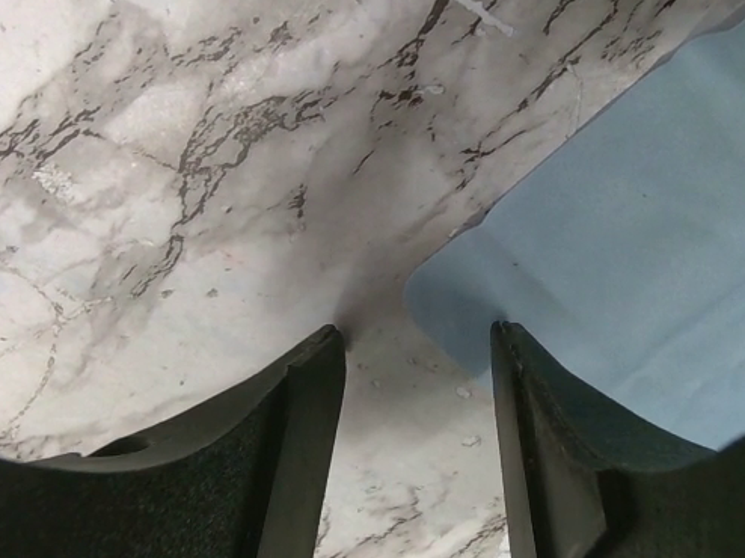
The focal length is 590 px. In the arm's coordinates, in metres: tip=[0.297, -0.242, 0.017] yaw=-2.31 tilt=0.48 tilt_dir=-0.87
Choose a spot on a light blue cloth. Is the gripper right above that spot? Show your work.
Light blue cloth: pixel (714, 254)
Spot straight below the gripper: (416, 328)
Offset right in the picture ≈ 0.075 m
Offset up in the picture ≈ 0.018 m
Picture right, in the arm's axes = (cos(yaw), sin(yaw)) = (cos(-2.31), sin(-2.31)) = (-0.674, -0.739)
Picture up, in the arm's axes = (-sin(yaw), cos(yaw)) = (0.739, -0.674)
Move = offset right · picture right + offset up · picture up = 0.075 · (-0.674, -0.739) + 0.018 · (0.739, -0.674) = (-0.037, -0.068) m
Target = tip + move = (0.297, -0.242) + (-0.037, -0.068) = (0.260, -0.310) m
Distance to move = √((-0.037)² + (-0.068)²) = 0.077 m
Lined up (within 0.02 m)? 0.077 ≥ 0.02, so no
